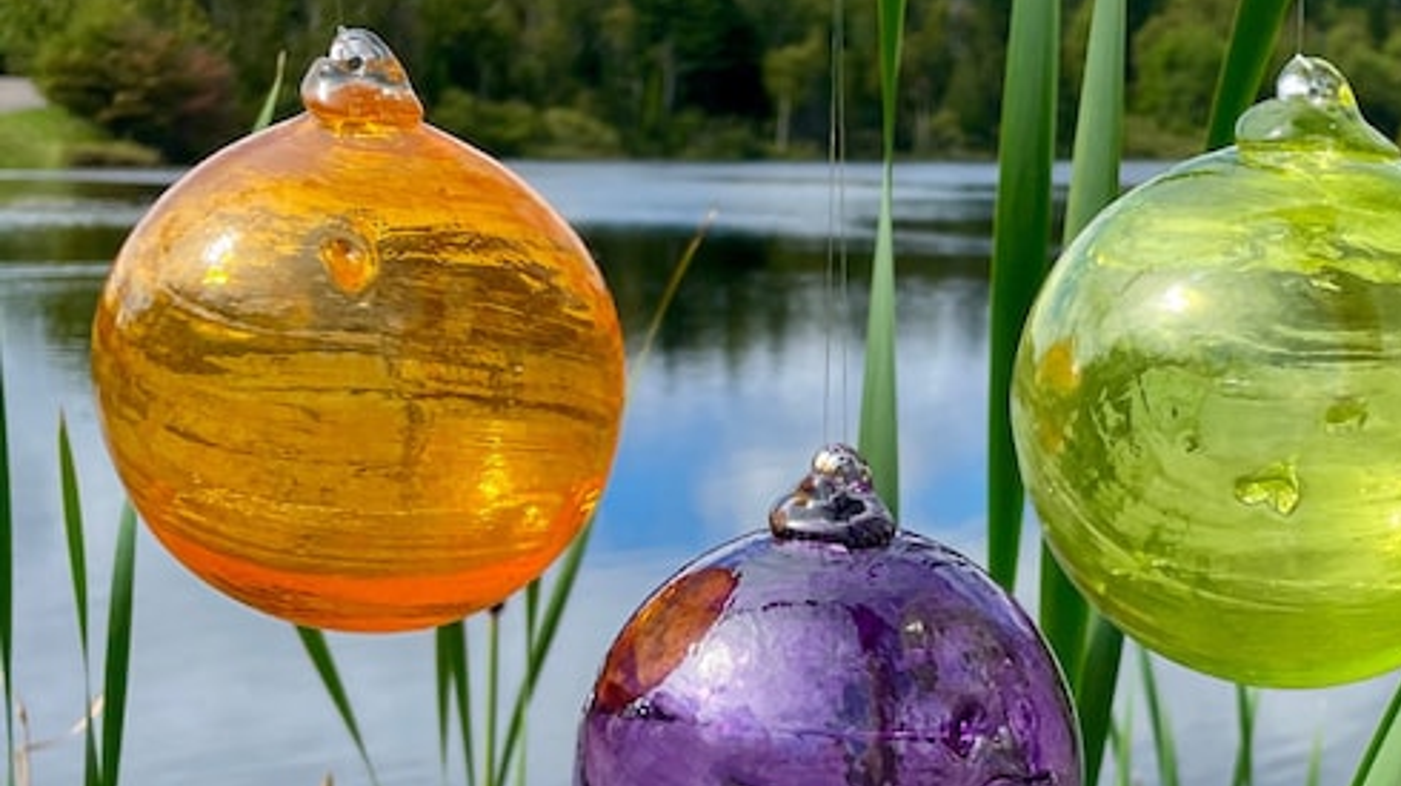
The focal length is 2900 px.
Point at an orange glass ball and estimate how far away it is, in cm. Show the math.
Position in the image: (361, 367)
Endpoints: (275, 127), (447, 618)
Apparent span = √((447 − 275)² + (618 − 127)²) = 520 px
True span ≈ 9.9 cm
Depth = focal length × true span / apparent span = 2900 × 9.9 / 520 = 55.2 cm
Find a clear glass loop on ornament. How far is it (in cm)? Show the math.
Position in the image: (1310, 115)
Endpoints: (1245, 112), (1399, 150)
Apparent span = √((1399 − 1245)² + (150 − 112)²) = 159 px
True span ≈ 2.9 cm
Depth = focal length × true span / apparent span = 2900 × 2.9 / 159 = 52.9 cm
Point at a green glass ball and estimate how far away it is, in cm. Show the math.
Position in the image: (1293, 401)
Endpoints: (1253, 681), (1333, 70)
Apparent span = √((1333 − 1253)² + (681 − 70)²) = 616 px
True span ≈ 11.0 cm
Depth = focal length × true span / apparent span = 2900 × 11.0 / 616 = 51.8 cm
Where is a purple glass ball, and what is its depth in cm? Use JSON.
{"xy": [827, 767], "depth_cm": 50.3}
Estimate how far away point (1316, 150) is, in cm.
53.3
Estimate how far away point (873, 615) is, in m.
0.51
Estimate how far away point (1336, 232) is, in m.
0.52
